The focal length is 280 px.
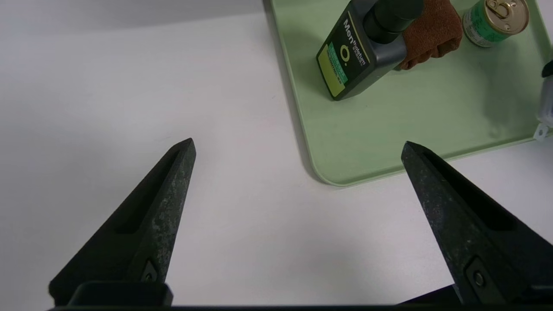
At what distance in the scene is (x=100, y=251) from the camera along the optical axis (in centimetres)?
6.8

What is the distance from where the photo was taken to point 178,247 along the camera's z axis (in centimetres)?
28.1

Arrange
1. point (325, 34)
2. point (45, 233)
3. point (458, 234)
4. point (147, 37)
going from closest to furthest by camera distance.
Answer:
point (458, 234), point (45, 233), point (147, 37), point (325, 34)

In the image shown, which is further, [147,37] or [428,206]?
[147,37]

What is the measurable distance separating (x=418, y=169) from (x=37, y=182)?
0.33m

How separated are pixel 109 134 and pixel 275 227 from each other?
19.9 centimetres

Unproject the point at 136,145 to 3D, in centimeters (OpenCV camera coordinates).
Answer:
(-14.5, -1.3, 28.9)

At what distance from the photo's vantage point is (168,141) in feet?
0.97

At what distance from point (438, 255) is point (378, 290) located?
86 mm

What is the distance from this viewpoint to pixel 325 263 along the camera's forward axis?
0.993 feet

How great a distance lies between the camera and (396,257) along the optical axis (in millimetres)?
316

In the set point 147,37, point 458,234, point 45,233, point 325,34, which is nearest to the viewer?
point 458,234

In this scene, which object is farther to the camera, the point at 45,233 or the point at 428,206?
the point at 45,233

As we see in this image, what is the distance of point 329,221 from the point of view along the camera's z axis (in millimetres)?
310

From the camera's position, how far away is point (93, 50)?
297 mm

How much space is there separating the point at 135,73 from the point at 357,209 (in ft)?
0.95

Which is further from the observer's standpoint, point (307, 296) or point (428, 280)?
point (428, 280)

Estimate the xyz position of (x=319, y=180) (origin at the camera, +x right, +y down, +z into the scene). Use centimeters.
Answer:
(4.9, 2.6, 31.6)

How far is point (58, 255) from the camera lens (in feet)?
0.86

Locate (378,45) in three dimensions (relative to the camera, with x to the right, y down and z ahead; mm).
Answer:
(86, -94, 232)

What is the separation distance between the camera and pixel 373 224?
31.8cm

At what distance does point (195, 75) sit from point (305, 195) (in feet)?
0.59

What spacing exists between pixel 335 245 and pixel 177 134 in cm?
21.0
